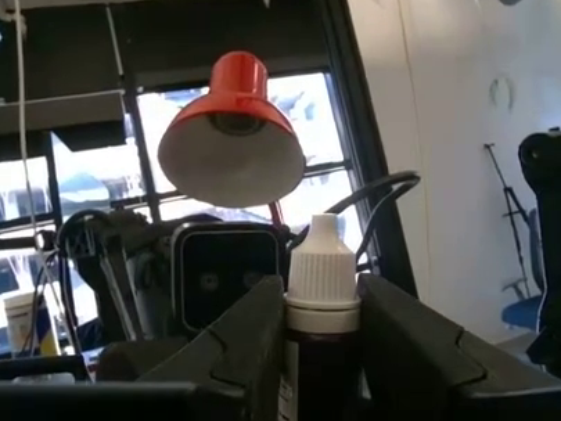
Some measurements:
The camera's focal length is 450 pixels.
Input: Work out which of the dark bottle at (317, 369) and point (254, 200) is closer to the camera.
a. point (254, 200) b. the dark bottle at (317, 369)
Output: b. the dark bottle at (317, 369)
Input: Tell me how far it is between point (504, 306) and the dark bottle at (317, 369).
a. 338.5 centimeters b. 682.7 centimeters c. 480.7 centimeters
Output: a. 338.5 centimeters
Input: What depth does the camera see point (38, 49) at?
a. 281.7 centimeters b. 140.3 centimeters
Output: a. 281.7 centimeters
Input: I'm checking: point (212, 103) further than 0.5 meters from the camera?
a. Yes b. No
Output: b. No
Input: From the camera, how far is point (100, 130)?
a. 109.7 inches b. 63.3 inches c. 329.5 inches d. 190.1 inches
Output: a. 109.7 inches
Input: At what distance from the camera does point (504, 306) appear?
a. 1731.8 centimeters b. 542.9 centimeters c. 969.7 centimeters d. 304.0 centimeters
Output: d. 304.0 centimeters
